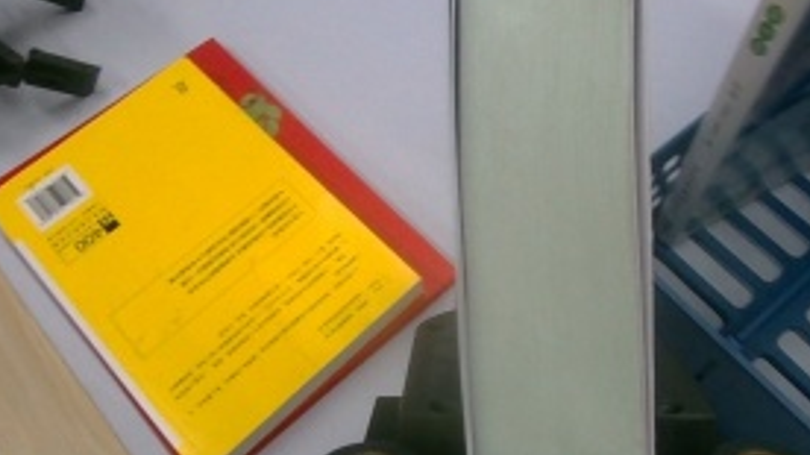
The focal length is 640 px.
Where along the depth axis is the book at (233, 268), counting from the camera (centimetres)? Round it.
34 cm

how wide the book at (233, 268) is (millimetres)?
170 mm

